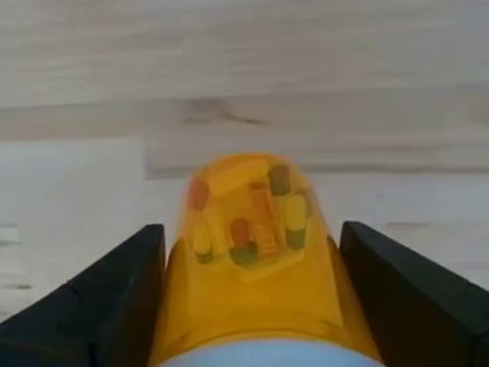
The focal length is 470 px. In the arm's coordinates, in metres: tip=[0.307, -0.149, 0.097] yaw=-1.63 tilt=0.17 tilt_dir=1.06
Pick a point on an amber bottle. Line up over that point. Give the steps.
Amber bottle: pixel (247, 237)
Where the gripper would land: (250, 244)
Offset right in the picture ≈ 0.000 m
Offset up in the picture ≈ 0.013 m
Picture right, in the arm's axes = (cos(yaw), sin(yaw)) = (cos(-1.63), sin(-1.63)) = (-0.059, -0.998)
Picture up, in the arm's axes = (-sin(yaw), cos(yaw)) = (0.998, -0.059)
Move = offset right × picture right + offset up × picture up = 0.000 × (-0.059, -0.998) + 0.013 × (0.998, -0.059) = (0.013, -0.001) m
Target = tip + move = (0.307, -0.149) + (0.013, -0.001) = (0.320, -0.150) m
Distance to move = √(0.013² + (-0.001)²) = 0.013 m
Lined up before the move (within 0.02 m)? 0.013 < 0.02, so yes
